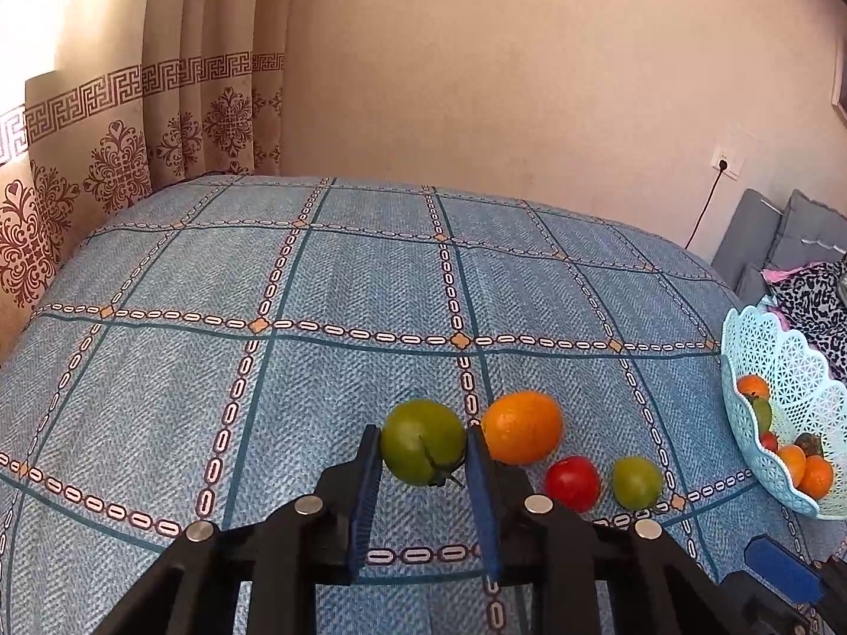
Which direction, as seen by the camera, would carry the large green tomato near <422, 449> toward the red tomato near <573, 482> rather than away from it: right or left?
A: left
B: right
B

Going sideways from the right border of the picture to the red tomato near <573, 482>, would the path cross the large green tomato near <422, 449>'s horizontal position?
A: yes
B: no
B

